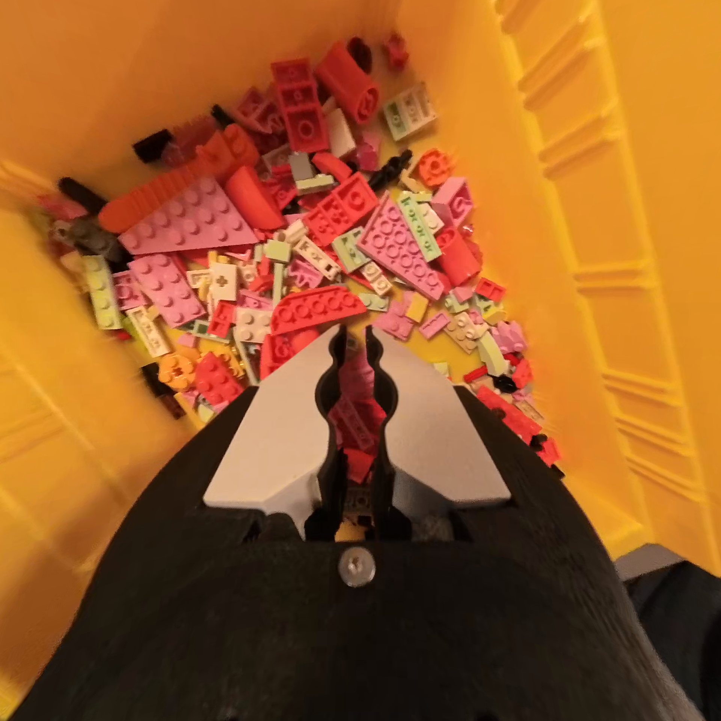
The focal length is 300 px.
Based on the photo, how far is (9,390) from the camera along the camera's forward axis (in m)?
0.09

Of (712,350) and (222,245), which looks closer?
(712,350)

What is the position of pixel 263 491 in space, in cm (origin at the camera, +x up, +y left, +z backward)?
(-2.8, 2.1, -6.5)

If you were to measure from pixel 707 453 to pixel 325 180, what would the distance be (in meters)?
0.18

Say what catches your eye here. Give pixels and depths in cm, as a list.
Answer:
- yellow bin (585, 234): 10.9 cm
- red curved plate (317, 308): 14.2 cm
- bricks (312, 234): 14.4 cm

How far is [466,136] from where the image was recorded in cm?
13.2

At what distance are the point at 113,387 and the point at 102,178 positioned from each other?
9.1 cm

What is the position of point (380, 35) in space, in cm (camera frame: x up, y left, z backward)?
(14.3, -0.9, -13.3)

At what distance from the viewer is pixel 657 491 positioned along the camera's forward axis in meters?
0.14

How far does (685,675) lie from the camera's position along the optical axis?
0.29 metres

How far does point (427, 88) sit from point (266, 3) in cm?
7.2

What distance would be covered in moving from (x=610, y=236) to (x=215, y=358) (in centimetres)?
16.1

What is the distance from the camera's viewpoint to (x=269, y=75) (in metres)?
0.13

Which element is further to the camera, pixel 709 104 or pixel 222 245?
pixel 222 245

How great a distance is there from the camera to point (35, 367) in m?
0.10

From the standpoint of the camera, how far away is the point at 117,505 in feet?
0.36

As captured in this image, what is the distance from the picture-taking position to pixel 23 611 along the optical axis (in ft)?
0.25

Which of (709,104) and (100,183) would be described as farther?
(100,183)
